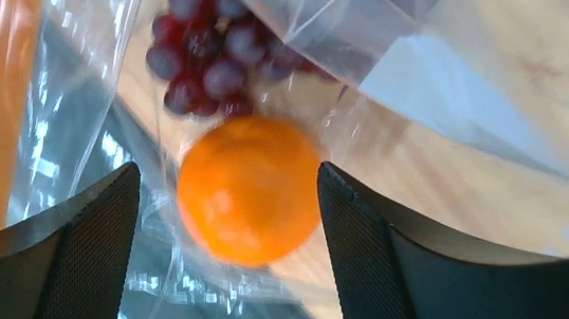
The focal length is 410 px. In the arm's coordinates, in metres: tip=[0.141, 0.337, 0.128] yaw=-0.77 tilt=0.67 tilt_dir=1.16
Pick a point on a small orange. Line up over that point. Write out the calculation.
Small orange: pixel (248, 189)
Spot straight below the gripper: (262, 130)
Gap right in the image ≈ -0.002 m
Gap up in the image ≈ -0.023 m
Image right, in the arm's axes = (cos(yaw), sin(yaw)) = (cos(-0.77), sin(-0.77)) = (0.718, -0.696)
Image up, in the arm's axes = (-sin(yaw), cos(yaw)) = (0.696, 0.718)
Move = gap right × image right + gap up × image up = -0.002 × (0.718, -0.696) + (-0.023) × (0.696, 0.718) = (-0.017, -0.015) m
New position = tip + move = (0.141, 0.337) + (-0.017, -0.015) = (0.124, 0.322) m
Length of the move = √((-0.017)² + (-0.015)²) = 0.023 m
Lined up before the move (within 0.02 m)? 0.023 ≥ 0.02, so no
